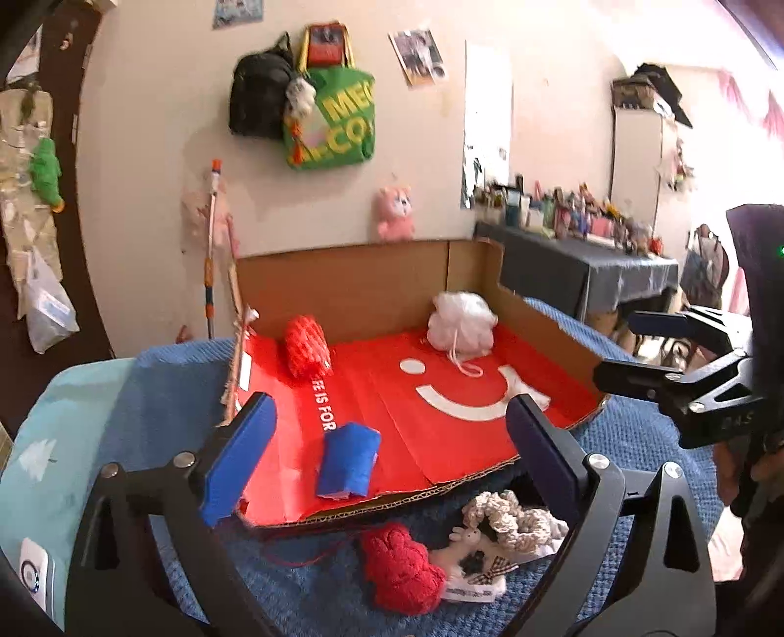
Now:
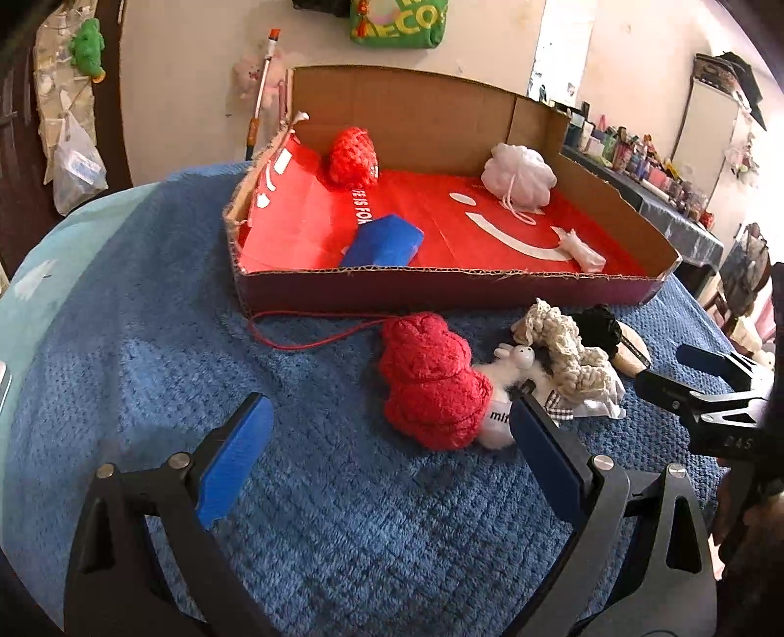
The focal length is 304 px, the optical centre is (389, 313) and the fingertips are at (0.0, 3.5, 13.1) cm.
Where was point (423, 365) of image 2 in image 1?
[393, 574]
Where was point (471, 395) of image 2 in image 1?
[429, 586]
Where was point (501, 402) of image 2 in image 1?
[455, 577]
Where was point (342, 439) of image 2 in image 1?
[351, 619]
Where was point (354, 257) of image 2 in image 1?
[327, 481]
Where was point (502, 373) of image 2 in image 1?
[455, 552]
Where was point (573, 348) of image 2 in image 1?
[510, 523]
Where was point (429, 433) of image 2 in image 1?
[406, 609]
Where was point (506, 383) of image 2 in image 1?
[460, 558]
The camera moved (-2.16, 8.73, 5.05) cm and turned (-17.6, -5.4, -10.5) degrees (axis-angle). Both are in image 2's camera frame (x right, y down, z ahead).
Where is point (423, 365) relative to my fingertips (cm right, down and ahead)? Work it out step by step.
Match in image 1: (393, 574)
Lens distortion: too large to triangulate
Depth ≈ 12.4 cm
Right of the camera = (x - centre x) × depth / focal length = (423 - 389) × 12.4 / 304 = 1.4 cm
Down from the camera = (y - centre y) × depth / focal length = (365 - 313) × 12.4 / 304 = 2.1 cm
From the fingertips = (right, down, depth) - fingertips = (1.4, 2.1, 12.4) - (0.0, 3.5, 13.1) = (1.4, -1.4, -0.7) cm
Between the fingers? maybe
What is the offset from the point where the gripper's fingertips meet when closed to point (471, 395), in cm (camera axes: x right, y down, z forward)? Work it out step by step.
Match in image 1: (429, 586)
Lens distortion: too large to triangulate
Depth ≈ 11.5 cm
Right of the camera ≈ 3.3 cm
Down from the camera ≈ 3.3 cm
From the fingertips = (right, down, depth) - fingertips = (3.3, 3.3, 11.5) - (0.0, 3.5, 13.1) = (3.3, -0.2, -1.6) cm
Between the fingers? maybe
